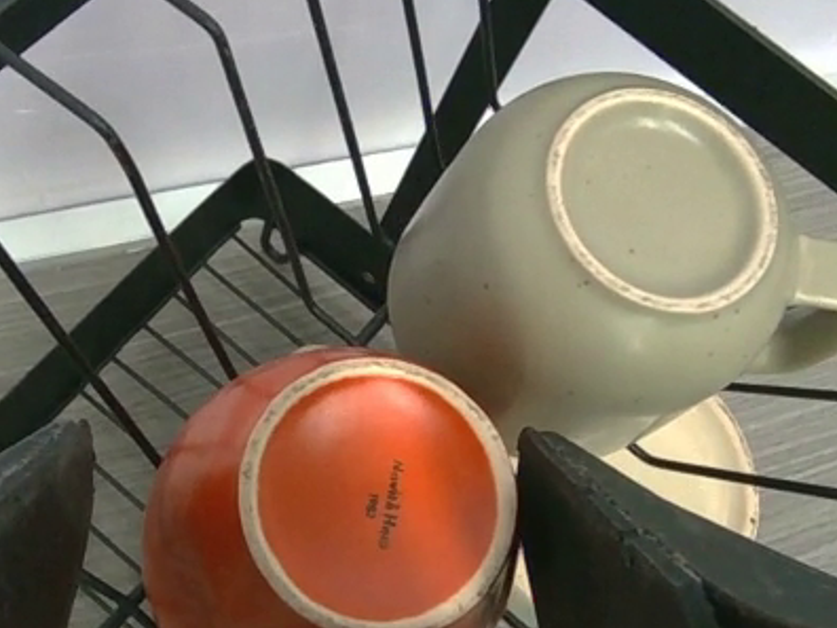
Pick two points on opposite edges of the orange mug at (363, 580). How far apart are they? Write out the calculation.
True span ~ 5.2 cm
Opposite edges: (155, 612), (513, 558)
Span in pixels = sqrt((513 - 155)**2 + (612 - 558)**2) = 362 px
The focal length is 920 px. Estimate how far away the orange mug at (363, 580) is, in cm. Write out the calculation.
Distance = focal length * true span / span in pixels = 920 * 5.2 / 362 = 13.2 cm
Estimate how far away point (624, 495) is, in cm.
10.9
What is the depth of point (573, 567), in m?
0.116
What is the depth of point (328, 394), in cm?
12.7
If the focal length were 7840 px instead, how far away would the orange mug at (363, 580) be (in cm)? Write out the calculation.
Distance = focal length * true span / span in pixels = 7840 * 5.2 / 362 = 112.6 cm
